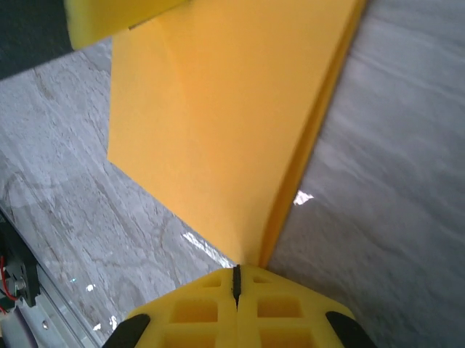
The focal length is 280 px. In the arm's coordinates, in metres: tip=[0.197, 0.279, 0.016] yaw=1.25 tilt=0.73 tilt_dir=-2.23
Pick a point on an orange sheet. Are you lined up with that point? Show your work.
Orange sheet: pixel (223, 83)
Where the gripper would land, going straight down: (244, 276)
Error right in the picture ≈ -0.003 m
Error up in the picture ≈ 0.063 m
Picture right, in the arm's axes = (cos(yaw), sin(yaw)) = (cos(1.25), sin(1.25)) = (0.315, 0.949)
Picture up, in the arm's axes = (-sin(yaw), cos(yaw)) = (-0.949, 0.315)
Move = error right * picture right + error up * picture up = -0.003 * (0.315, 0.949) + 0.063 * (-0.949, 0.315) = (-0.061, 0.017) m
Goal = tip + move = (0.197, 0.279) + (-0.061, 0.017) = (0.136, 0.296) m
Distance to move = sqrt((-0.061)^2 + 0.017^2) = 0.063 m
Lined up (within 0.02 m)? 0.063 >= 0.02, so no
